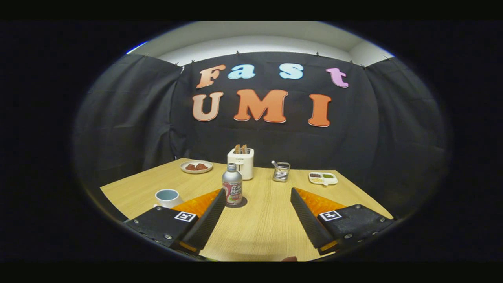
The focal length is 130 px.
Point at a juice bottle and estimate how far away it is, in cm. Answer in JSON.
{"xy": [232, 186], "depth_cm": 40.7}
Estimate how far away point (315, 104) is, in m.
0.800
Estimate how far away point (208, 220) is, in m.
0.078
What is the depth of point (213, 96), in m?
0.945
